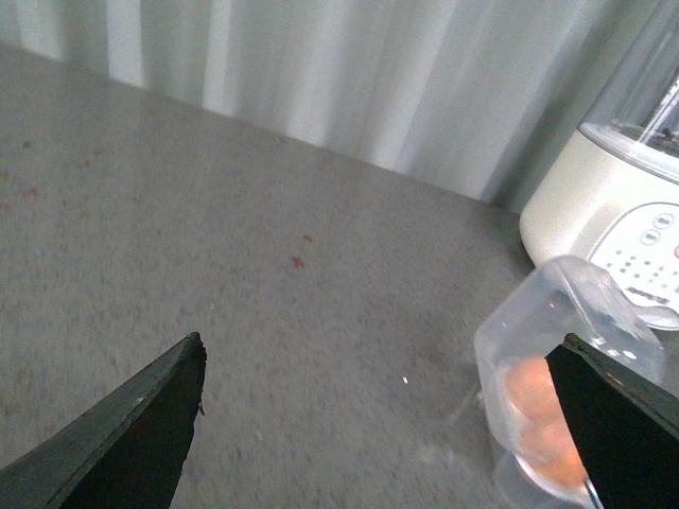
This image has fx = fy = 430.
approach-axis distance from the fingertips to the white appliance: 0.312 metres
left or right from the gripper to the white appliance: Right
